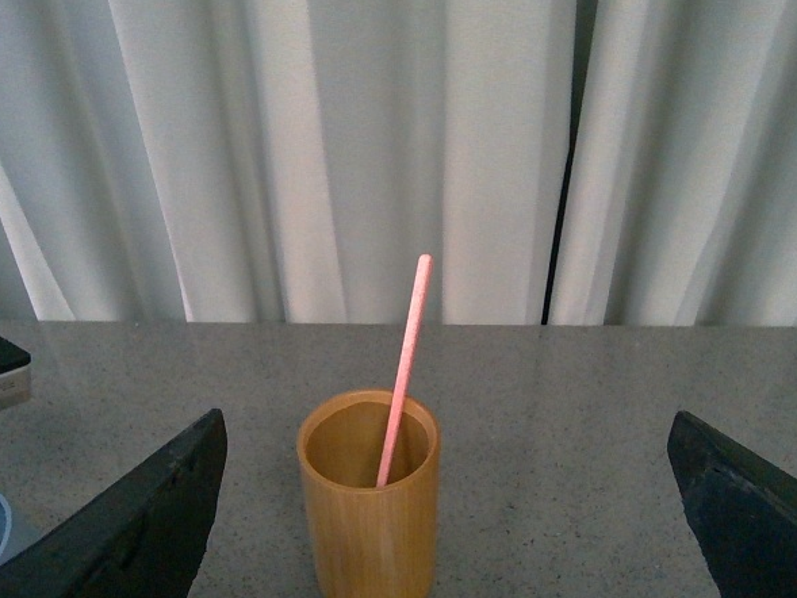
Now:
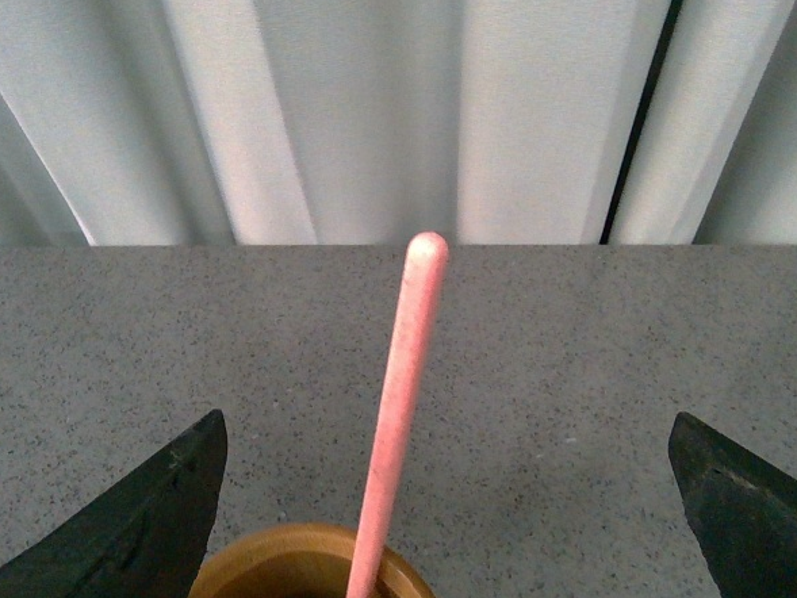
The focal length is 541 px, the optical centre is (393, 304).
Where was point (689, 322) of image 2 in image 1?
[594, 368]
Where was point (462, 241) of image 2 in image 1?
[445, 321]
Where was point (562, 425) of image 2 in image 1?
[508, 421]
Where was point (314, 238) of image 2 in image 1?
[345, 319]
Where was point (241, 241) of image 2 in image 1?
[295, 320]
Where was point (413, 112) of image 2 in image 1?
[414, 238]
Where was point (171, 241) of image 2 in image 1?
[245, 319]
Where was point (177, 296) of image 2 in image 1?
[253, 352]
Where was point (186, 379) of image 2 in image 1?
[264, 397]
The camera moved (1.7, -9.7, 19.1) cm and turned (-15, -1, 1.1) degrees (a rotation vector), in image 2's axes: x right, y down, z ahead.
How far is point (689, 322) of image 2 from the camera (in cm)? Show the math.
Same point in image 1: (594, 368)
Lens distortion: small
Corrected for the turn = (594, 368) rotated by (15, 1, -1.1) degrees = (606, 221)
Shift in y = 221 - 322 = -101 px
Pixels from centre = 221 - 304 = -83 px
Depth = (focal length * move down - pixels from centre * move ahead) / shift = (541 * (-9.7) - (-83) * 19.1) / (-101) = (-5247.7 - (-1585.3)) / (-101) = -3662.4 / (-101) = 36.3 cm
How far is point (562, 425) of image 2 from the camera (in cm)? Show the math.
Same point in image 1: (508, 421)
Lens distortion: small
Corrected for the turn = (508, 421) rotated by (15, 1, -1.1) degrees = (516, 275)
Shift in y = 275 - 425 = -150 px
Pixels from centre = 275 - 304 = -29 px
Depth = (focal length * move down - pixels from centre * move ahead) / shift = (541 * (-9.7) - (-29) * 19.1) / (-150) = (-5247.7 - (-553.9)) / (-150) = -4693.8 / (-150) = 31.3 cm
